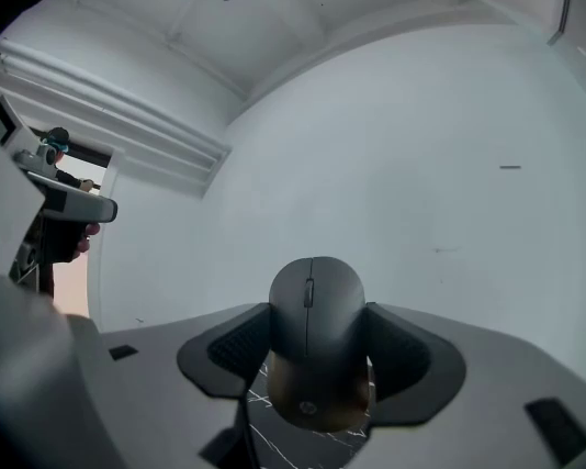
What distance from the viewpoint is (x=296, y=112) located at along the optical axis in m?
0.92

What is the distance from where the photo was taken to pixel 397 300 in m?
0.46

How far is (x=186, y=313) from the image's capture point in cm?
159.9

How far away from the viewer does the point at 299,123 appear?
885mm

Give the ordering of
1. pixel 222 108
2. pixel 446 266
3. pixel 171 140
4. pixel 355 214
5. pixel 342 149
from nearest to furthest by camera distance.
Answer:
1. pixel 446 266
2. pixel 355 214
3. pixel 342 149
4. pixel 171 140
5. pixel 222 108

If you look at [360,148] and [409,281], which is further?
[360,148]

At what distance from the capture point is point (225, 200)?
4.291 feet

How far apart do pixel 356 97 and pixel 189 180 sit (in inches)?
67.02

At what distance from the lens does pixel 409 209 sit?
1.541 ft

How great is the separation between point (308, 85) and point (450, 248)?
1.26 metres

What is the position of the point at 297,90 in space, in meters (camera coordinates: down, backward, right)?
(-1.031, -0.957, 0.007)

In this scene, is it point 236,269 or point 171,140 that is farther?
point 171,140

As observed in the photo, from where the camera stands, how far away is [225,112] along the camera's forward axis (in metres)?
1.68

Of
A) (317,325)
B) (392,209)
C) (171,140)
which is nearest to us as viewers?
(317,325)

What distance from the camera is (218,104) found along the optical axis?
1610mm

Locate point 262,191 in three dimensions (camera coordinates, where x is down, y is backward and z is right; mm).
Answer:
(-260, -997, -188)

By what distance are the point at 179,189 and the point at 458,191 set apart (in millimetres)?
2090

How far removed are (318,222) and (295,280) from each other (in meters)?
0.62

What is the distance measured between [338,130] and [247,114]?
118.0 cm

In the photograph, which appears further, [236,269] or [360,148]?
[236,269]

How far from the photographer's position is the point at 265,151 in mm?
1062

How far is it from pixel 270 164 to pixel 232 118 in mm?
1393

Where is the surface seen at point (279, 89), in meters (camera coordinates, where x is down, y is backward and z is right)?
(-1.215, -1.123, -0.150)
